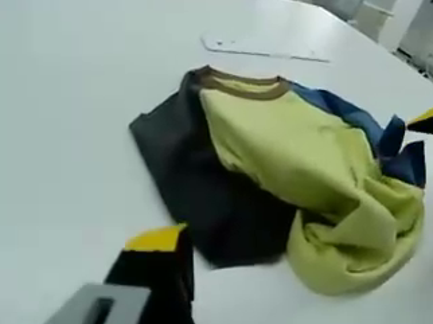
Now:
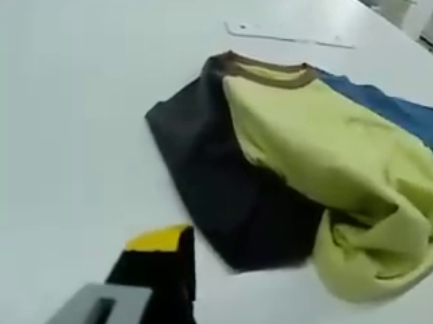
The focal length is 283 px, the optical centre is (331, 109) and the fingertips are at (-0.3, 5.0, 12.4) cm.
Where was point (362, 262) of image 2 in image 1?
[333, 257]
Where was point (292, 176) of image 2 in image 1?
[266, 180]
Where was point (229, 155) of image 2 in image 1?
[207, 162]
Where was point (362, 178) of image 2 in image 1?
[332, 180]
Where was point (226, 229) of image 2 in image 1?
[205, 228]
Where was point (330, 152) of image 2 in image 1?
[301, 157]
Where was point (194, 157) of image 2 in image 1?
[175, 165]
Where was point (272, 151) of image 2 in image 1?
[247, 157]
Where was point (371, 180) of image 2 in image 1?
[341, 182]
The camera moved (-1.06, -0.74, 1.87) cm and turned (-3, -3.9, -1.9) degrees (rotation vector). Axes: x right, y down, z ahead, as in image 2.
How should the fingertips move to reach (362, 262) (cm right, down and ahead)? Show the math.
Same point in image 1: (333, 257)
Lens distortion: too large to triangulate
Depth by eye ≈ 17.9 cm
Right of the camera ≈ 2.2 cm
Down from the camera ≈ 10.9 cm
Offset = (right, down, depth) - fingertips = (2.2, 10.9, 17.9) - (-0.3, 5.0, 12.4) = (2.5, 5.9, 5.5) cm
Is that point where the fingertips would close? no
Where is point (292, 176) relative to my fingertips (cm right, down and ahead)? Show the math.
Same point in image 1: (266, 180)
Lens distortion: small
Without the rotation = (266, 180) rotated by (3, 3.9, 1.9) degrees = (285, 162)
Disparity in y = 162 - 176 = -14 px
Pixels from centre = 162 - 109 = 53 px
Depth = (focal length × move down - pixels from centre × move ahead) / disparity = (283 × (-0.74) - 53 × 1.87) / (-14) = (-209.42 - 99.11) / (-14) = -308.53 / (-14) = 22.0 cm
Right of the camera ≈ -3.1 cm
Down from the camera ≈ 5.4 cm
Offset = (right, down, depth) - fingertips = (-3.1, 5.4, 22.0) - (-0.3, 5.0, 12.4) = (-2.8, 0.4, 9.6) cm
Is that point where the fingertips would close? no
